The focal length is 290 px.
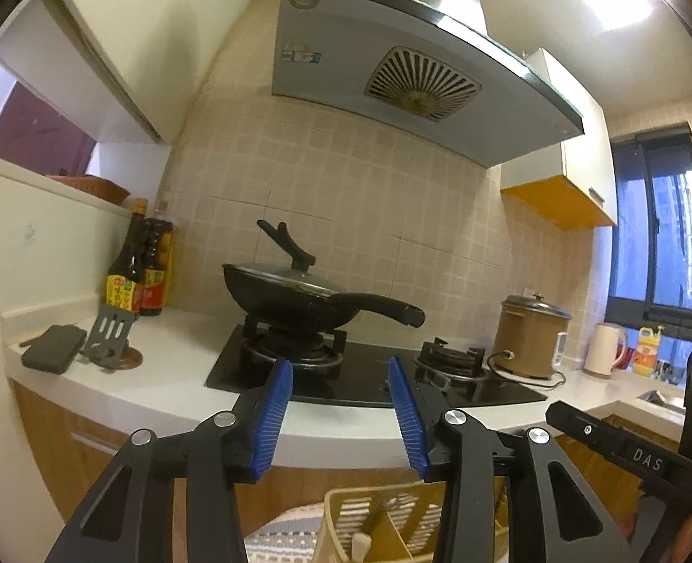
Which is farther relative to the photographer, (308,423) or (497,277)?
(497,277)

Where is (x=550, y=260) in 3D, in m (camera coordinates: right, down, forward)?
(1.007, -0.115, 1.159)

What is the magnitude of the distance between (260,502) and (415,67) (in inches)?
39.28

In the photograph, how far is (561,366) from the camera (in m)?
1.009

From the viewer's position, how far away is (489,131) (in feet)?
2.643

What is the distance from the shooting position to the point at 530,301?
781 millimetres

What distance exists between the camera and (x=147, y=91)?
1.503 feet

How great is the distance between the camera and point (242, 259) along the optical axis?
826 mm

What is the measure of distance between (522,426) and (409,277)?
64.3 centimetres

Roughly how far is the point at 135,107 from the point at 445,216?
3.375 ft

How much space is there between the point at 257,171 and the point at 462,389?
2.695 feet

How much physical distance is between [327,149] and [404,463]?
87.9 cm

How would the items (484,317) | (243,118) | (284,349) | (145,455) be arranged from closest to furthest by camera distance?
(145,455) < (284,349) < (243,118) < (484,317)

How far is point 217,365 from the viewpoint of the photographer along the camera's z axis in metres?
0.417

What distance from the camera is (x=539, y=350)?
0.734 metres

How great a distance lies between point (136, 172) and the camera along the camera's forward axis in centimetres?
68.4

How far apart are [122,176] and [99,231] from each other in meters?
0.358

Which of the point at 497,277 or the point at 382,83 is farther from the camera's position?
the point at 497,277

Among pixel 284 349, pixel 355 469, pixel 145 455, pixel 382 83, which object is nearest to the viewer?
pixel 145 455

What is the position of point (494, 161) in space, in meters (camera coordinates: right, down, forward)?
(0.589, -0.481, 0.968)

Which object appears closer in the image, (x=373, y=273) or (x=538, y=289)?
(x=373, y=273)

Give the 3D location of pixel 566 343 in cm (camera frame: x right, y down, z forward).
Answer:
(107.9, 28.9, 107.7)

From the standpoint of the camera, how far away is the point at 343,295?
1.428 feet
